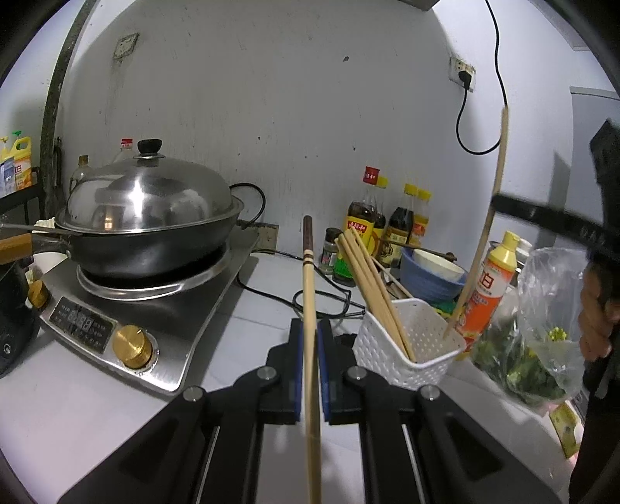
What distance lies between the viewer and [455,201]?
571 millimetres

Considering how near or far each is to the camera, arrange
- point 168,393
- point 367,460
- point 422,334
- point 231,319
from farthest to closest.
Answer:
point 231,319 > point 422,334 > point 168,393 > point 367,460

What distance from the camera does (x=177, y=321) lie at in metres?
0.233

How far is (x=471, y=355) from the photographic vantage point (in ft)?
1.131

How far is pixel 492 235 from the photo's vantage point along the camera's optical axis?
611 mm

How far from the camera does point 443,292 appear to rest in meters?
0.396

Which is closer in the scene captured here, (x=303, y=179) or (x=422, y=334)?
(x=422, y=334)

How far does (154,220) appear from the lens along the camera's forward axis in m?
0.233

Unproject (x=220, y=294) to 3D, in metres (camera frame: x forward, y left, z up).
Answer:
(0.293, 0.112, -0.038)

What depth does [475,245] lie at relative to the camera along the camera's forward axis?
62.7 centimetres

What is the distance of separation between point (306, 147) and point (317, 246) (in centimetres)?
25.9

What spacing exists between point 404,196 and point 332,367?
1.749ft

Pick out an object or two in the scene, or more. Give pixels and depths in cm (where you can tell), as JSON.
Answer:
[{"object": "black cable", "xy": [280, 298]}, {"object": "blue bowl", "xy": [426, 271], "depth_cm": 39.3}, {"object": "lidded wok", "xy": [147, 217], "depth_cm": 22.7}, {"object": "white perforated basket", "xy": [415, 341]}, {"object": "induction cooker", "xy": [128, 310], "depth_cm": 22.4}, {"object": "yellow-capped bottle", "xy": [492, 287], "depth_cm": 28.4}]

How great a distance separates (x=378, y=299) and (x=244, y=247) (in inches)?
11.05

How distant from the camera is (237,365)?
11.44 inches

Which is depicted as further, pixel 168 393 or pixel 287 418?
pixel 168 393

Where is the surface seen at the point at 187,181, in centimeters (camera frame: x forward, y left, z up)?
(27.8, 16.1, 11.1)

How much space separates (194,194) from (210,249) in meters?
0.081
